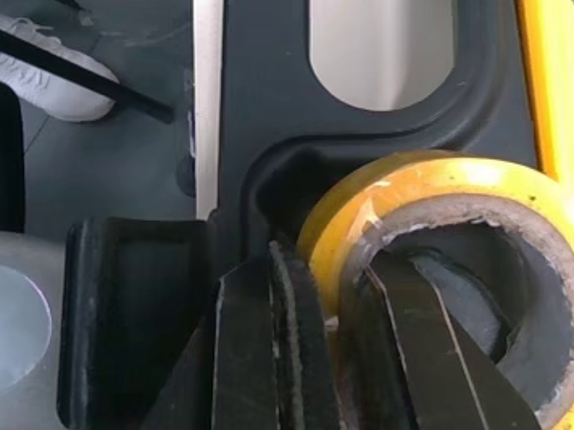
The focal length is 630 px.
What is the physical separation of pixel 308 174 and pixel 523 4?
0.172ft

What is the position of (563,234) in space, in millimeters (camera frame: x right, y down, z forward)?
(39, 3, 90)

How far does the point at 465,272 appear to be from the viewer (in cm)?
10.7

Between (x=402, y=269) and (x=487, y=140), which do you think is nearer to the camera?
(x=402, y=269)

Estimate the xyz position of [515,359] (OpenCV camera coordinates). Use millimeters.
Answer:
(37, 23, 103)

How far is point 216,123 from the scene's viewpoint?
13.5 cm

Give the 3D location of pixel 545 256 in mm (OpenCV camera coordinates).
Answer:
(38, 6, 92)

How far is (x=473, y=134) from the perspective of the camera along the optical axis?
4.46 inches

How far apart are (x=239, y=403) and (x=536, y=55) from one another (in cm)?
8.6

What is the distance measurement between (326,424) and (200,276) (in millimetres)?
51

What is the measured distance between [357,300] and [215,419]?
32 millimetres

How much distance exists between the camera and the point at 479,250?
0.351ft

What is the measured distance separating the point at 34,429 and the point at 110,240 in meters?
0.20

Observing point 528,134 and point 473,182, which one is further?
point 528,134

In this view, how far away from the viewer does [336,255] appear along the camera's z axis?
0.09 m

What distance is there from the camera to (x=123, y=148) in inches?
38.69

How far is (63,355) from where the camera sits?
10.1 centimetres

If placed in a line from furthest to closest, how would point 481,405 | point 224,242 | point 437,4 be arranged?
point 437,4 > point 224,242 > point 481,405

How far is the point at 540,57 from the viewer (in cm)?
11.3

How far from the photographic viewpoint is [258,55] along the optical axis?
0.369 feet

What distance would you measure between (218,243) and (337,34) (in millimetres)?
54

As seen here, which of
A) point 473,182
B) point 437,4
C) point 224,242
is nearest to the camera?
point 473,182
